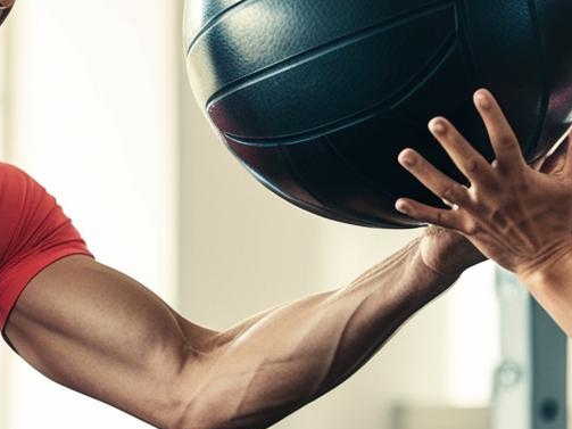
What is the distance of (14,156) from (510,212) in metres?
4.13

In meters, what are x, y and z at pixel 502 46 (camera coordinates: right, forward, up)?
(0.21, 1.74, 0.16)

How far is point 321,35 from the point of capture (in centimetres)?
175

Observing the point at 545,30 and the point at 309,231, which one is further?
the point at 309,231

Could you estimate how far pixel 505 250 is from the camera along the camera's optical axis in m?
1.74

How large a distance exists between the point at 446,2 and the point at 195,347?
2.39 ft

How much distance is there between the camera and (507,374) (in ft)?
11.1

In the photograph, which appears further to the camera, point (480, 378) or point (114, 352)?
point (480, 378)

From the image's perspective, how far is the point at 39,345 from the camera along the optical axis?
2329 mm

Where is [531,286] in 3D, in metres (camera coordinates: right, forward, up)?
(0.24, 1.75, -0.07)

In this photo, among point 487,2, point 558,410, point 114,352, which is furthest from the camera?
point 558,410

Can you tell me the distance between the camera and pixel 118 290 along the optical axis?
229cm

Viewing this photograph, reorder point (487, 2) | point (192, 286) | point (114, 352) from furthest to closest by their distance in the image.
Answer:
point (192, 286), point (114, 352), point (487, 2)

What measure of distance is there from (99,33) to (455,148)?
3.89 m

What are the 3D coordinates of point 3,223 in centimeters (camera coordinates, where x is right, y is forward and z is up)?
(-37, 235, -1)

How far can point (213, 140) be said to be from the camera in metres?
5.40

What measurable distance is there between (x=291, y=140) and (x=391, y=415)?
13.1 ft

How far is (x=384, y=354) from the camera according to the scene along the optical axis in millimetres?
5654

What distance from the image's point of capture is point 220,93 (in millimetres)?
1860

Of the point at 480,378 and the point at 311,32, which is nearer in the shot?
the point at 311,32

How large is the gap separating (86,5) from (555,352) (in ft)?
8.46

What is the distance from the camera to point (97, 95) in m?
5.47

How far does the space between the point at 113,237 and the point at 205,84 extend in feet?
11.5
